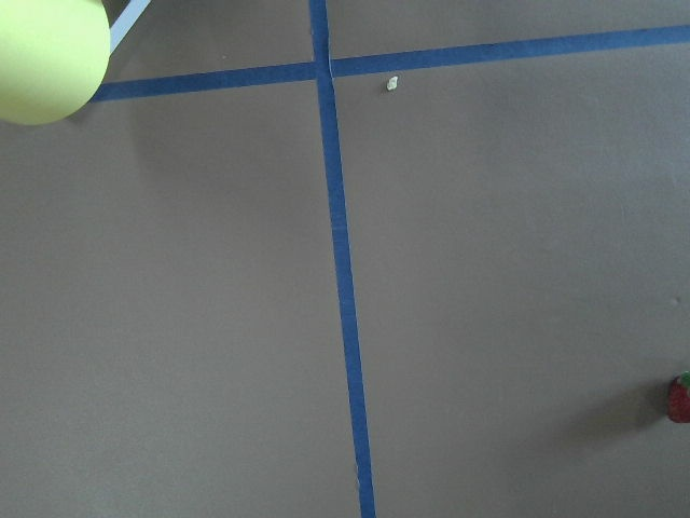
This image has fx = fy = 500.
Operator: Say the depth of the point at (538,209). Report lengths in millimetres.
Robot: 304 millimetres
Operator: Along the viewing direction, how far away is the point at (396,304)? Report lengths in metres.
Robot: 0.313 metres
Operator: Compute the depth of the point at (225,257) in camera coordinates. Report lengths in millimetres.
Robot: 309 millimetres
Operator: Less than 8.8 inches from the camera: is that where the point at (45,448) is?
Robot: no
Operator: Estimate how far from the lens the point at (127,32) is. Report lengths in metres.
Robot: 0.288 metres
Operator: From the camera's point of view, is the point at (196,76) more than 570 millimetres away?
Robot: no
